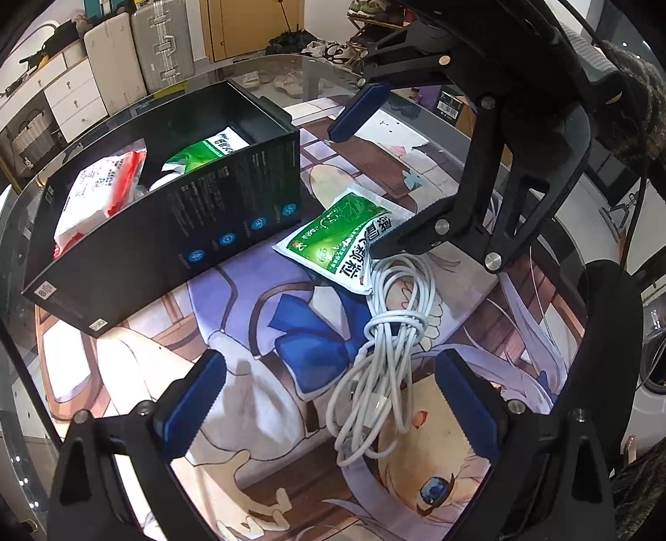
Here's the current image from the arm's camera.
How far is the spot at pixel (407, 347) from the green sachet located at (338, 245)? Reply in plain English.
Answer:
They're about 73 millimetres apart.
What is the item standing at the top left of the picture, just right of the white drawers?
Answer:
It is a suitcase.
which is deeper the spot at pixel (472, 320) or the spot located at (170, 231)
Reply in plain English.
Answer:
That would be the spot at pixel (472, 320).
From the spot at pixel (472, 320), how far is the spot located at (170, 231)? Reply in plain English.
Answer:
The distance is about 190 millimetres.
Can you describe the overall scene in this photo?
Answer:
Black gripper jaws with blue pads reach over a glass table covered with an anime-style illustrated mat. On it are an open black box holding packets, a green and white sachet, and a bundled white cable. Suitcases, white drawers and shoes can be seen in the room behind.
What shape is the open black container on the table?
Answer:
It is a rectangular box.
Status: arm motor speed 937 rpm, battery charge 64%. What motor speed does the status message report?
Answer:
The reported arm motor speed is 937 rpm.
